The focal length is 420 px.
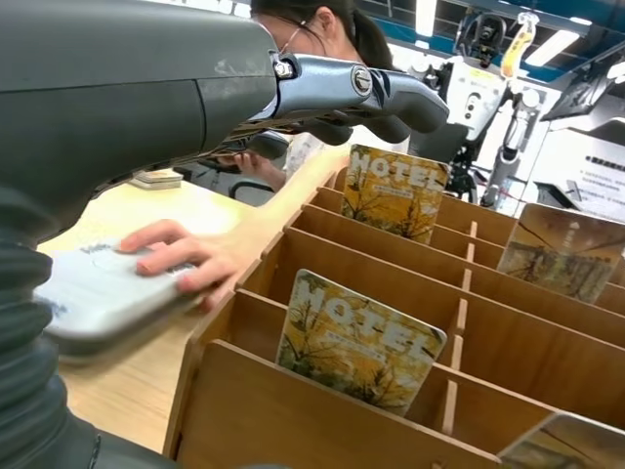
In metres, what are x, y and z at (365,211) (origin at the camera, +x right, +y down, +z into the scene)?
(0.028, -0.012, 0.224)

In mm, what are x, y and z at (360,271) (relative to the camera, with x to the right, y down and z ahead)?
(23, 18, 203)

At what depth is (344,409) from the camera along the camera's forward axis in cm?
14.2

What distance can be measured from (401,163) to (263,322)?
0.330 feet

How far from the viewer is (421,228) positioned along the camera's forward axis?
21.8cm

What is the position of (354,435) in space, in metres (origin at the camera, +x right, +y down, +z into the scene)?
(0.015, 0.068, 0.142)

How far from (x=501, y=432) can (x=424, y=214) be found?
0.342 feet

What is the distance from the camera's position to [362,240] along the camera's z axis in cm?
21.8

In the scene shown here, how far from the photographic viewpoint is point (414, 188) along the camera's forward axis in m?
0.21

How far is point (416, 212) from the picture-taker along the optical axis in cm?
21.5

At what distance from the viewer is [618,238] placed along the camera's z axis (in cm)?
18.7

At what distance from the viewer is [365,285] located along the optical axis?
0.670 feet

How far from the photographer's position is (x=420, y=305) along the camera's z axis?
7.79 inches

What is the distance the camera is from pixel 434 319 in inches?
7.76
